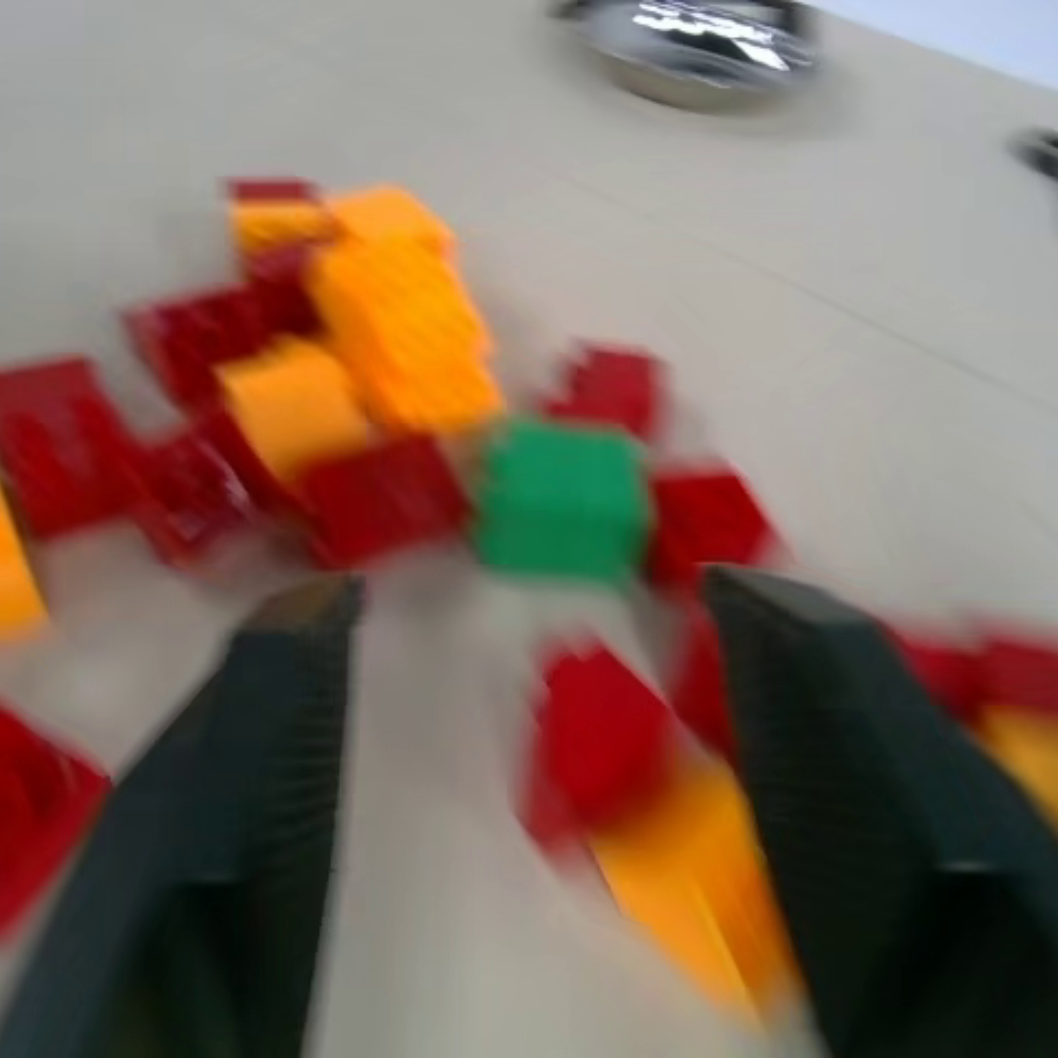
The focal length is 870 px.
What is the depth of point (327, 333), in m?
0.27
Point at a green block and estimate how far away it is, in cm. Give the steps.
Location: (563, 505)
Edges: (484, 491), (651, 510)
Span in pixels = sqrt((651 - 484)^2 + (510 - 491)^2) = 168 px
Actual span ≈ 4.4 cm
Distance = focal length * actual span / span in pixels = 870 * 4.4 / 168 = 22.8 cm
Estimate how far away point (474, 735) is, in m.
0.20
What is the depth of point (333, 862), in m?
0.08
